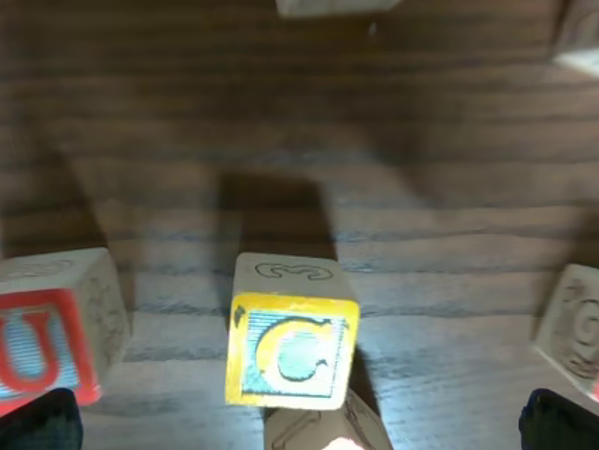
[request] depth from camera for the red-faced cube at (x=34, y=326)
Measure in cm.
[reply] 10.1 cm
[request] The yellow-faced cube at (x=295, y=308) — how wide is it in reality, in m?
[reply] 0.029 m
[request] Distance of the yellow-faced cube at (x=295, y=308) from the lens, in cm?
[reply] 10.5 cm
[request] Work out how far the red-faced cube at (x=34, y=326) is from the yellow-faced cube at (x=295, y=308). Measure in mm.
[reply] 58 mm
